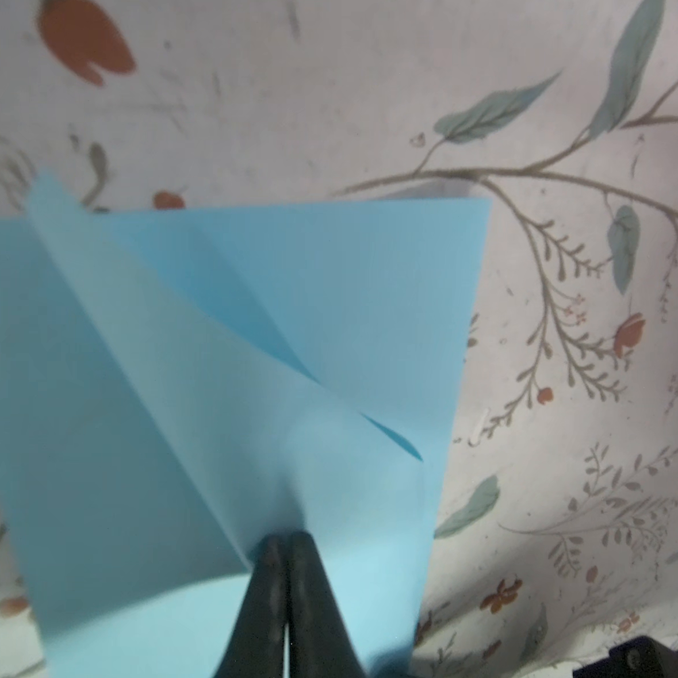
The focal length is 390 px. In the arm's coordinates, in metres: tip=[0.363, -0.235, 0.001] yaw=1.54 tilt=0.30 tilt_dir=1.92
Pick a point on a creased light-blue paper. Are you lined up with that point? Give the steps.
Creased light-blue paper: at (190, 351)
Spot straight below the gripper: (284, 547)
Error right in the picture ≈ -0.019 m
Error up in the picture ≈ 0.051 m
Picture right, in the arm's axes = (cos(yaw), sin(yaw)) = (cos(1.54), sin(1.54)) = (0.031, 1.000)
Picture up, in the arm's axes = (-sin(yaw), cos(yaw)) = (-1.000, 0.031)
Move = error right × picture right + error up × picture up = -0.019 × (0.031, 1.000) + 0.051 × (-1.000, 0.031) = (-0.052, -0.017) m
Target = tip + move = (0.363, -0.235) + (-0.052, -0.017) = (0.311, -0.252) m
Distance to move = √((-0.052)² + (-0.017)²) = 0.055 m
Lined up (within 0.02 m)? 0.055 ≥ 0.02, so no
